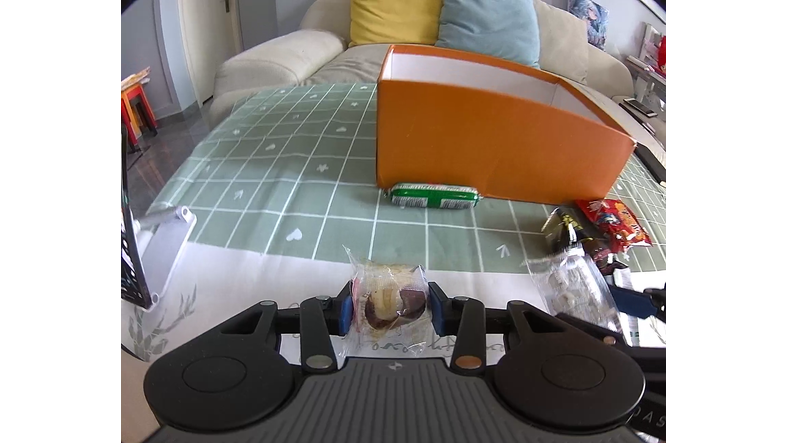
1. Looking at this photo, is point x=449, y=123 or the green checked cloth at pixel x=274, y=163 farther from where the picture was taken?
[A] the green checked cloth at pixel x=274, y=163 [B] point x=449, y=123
A
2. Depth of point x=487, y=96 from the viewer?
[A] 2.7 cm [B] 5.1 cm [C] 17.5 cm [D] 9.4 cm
C
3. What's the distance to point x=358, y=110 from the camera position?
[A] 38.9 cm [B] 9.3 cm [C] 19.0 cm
A
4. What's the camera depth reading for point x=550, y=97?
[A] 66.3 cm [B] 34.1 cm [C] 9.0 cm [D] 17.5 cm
B
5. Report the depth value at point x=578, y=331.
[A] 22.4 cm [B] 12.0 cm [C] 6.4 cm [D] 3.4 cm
C
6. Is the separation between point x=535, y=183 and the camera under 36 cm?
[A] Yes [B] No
A
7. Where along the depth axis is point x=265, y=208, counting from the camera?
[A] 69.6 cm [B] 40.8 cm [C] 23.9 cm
C
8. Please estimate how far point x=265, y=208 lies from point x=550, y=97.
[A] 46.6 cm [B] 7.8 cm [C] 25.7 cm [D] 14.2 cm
A
